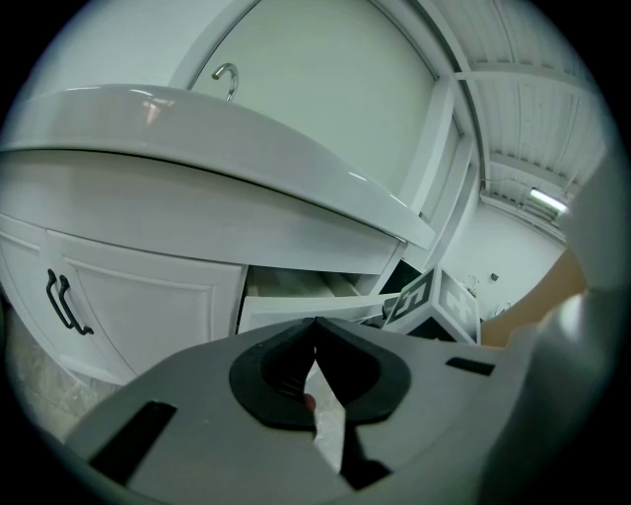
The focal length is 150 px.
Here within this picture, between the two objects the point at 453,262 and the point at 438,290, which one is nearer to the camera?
the point at 438,290

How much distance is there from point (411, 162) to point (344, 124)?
0.77 meters

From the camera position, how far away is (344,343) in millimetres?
71

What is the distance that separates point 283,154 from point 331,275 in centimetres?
33.6

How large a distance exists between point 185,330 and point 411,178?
1532mm

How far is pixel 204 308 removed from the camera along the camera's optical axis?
0.16 m

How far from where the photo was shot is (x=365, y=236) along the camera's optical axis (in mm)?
228

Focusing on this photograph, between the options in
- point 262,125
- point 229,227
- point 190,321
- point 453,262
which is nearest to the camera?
point 262,125

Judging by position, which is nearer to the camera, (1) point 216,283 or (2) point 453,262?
(1) point 216,283

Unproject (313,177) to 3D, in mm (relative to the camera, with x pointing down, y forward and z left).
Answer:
(-60, 114, 1)

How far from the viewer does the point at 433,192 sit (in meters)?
1.45

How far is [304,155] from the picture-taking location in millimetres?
102

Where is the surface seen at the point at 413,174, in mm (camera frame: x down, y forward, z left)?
(-647, 1039, -838)

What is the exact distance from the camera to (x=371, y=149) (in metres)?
0.84

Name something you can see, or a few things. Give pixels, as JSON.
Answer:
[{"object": "drawer", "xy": [297, 310]}]

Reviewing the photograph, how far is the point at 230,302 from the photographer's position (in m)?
0.17

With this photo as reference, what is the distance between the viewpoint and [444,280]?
0.10m

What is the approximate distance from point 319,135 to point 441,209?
190.1 cm
